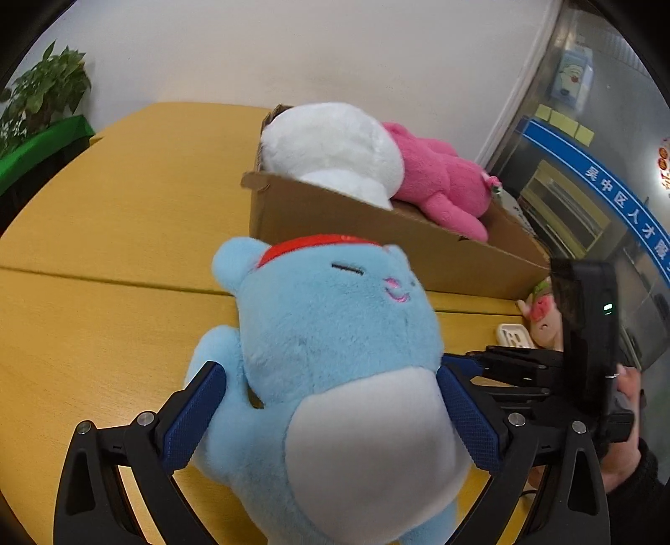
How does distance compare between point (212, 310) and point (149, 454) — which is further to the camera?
point (212, 310)

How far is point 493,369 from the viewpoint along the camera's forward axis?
16.5 centimetres

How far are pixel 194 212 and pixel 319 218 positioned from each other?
0.166m

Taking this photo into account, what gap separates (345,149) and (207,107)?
71.8 centimetres

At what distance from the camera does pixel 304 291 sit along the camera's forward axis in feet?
0.362

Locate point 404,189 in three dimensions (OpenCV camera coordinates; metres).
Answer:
(0.118, -0.161, 0.384)

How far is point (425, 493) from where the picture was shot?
0.078 m

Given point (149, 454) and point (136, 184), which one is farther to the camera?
point (136, 184)

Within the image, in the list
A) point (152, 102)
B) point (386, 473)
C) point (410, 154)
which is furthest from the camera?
point (152, 102)

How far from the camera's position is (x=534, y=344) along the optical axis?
0.295 m

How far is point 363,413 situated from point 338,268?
2.50 inches

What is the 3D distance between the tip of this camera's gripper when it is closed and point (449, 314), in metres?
0.209

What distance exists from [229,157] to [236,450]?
438mm

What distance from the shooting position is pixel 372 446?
8.2 centimetres

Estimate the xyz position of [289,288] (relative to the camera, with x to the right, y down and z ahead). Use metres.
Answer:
(-0.018, 0.000, 0.112)

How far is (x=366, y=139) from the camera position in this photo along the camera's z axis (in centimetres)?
23.9

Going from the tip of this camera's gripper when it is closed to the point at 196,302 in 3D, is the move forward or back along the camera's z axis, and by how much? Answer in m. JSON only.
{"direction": "forward", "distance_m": 0.065}

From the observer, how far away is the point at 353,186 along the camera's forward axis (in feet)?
0.766

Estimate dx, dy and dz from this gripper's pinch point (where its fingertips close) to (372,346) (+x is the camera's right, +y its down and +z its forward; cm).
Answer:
(1.7, -1.2, -3.0)

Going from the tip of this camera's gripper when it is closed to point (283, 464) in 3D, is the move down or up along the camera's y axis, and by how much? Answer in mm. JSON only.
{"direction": "down", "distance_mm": 32}

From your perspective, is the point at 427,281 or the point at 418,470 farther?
the point at 427,281

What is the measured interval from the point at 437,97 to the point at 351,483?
3.596ft

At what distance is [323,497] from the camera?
0.074 m

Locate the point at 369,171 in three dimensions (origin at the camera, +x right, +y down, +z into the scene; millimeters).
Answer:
(39, -121, 245)

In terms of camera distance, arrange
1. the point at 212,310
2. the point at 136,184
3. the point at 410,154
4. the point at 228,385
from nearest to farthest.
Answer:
1. the point at 228,385
2. the point at 212,310
3. the point at 136,184
4. the point at 410,154

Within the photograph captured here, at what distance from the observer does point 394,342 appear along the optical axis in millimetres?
104

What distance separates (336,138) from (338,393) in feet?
0.733
